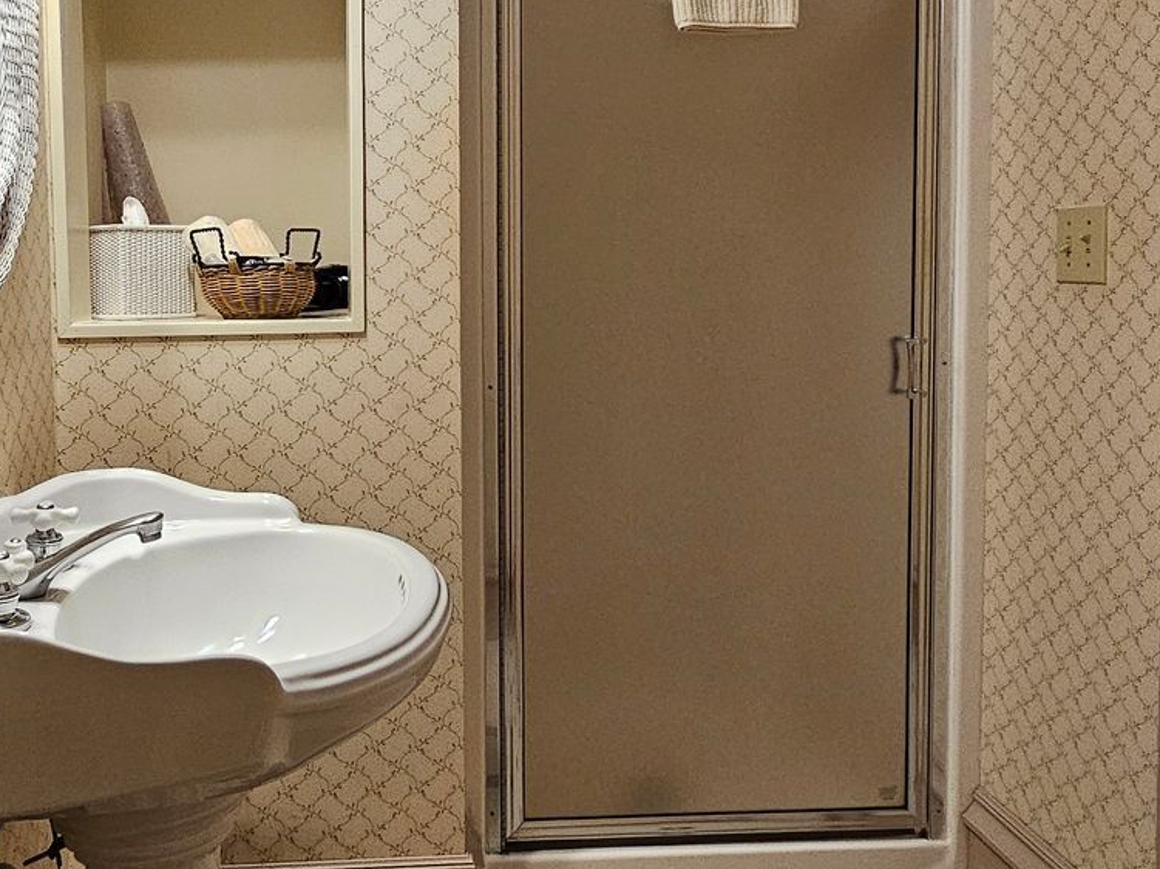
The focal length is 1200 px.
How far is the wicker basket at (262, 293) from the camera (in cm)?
172.4
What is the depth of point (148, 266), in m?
1.753
